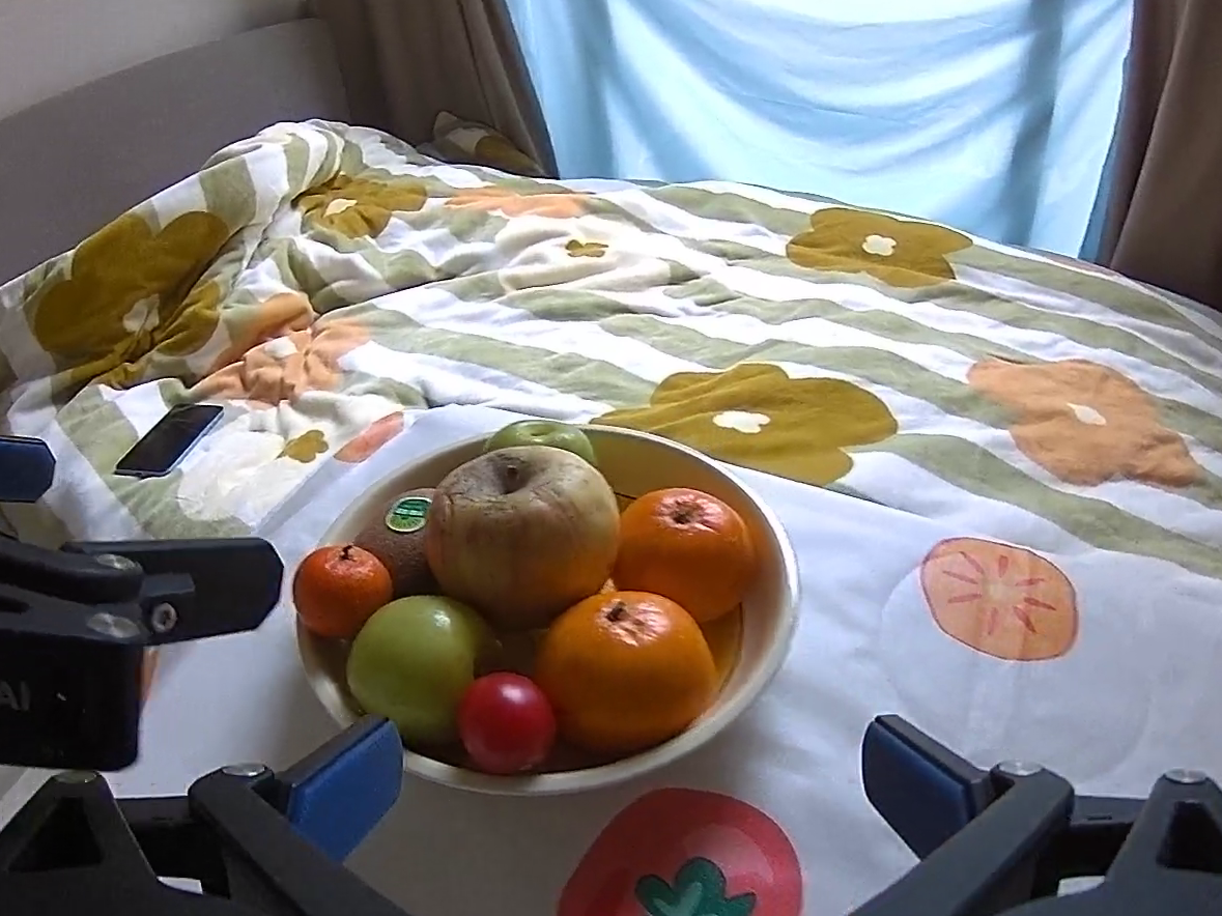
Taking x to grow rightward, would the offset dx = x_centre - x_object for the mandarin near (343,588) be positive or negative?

positive

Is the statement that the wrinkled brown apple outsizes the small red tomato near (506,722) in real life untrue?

no

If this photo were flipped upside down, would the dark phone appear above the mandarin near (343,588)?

no

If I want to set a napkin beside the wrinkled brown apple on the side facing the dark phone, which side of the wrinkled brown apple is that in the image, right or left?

left

